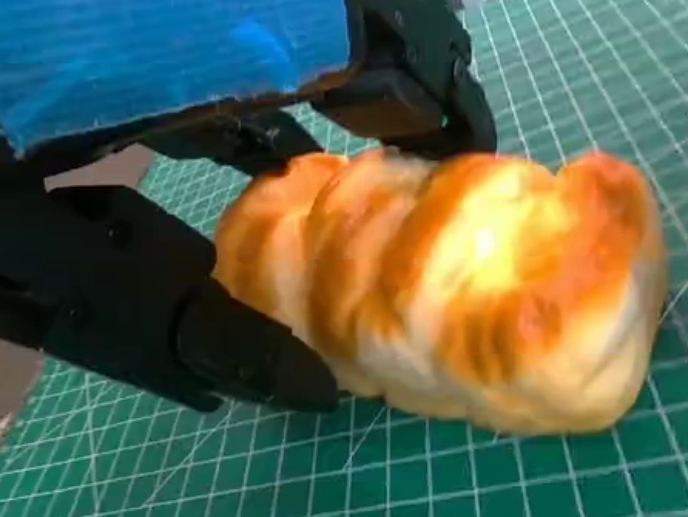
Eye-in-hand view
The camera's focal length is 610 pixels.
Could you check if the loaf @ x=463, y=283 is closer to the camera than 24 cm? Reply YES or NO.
YES
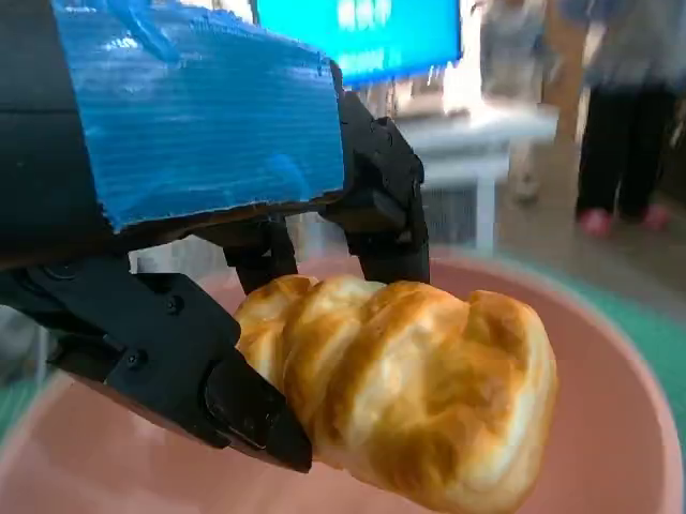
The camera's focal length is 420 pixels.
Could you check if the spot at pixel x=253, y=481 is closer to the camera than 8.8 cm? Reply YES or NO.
NO
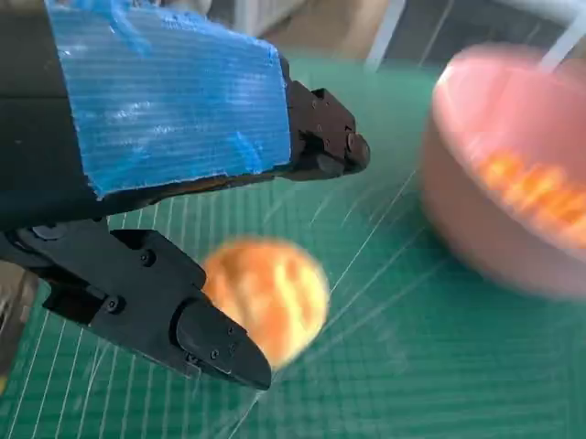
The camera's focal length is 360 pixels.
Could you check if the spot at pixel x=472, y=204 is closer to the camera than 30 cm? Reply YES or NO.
YES
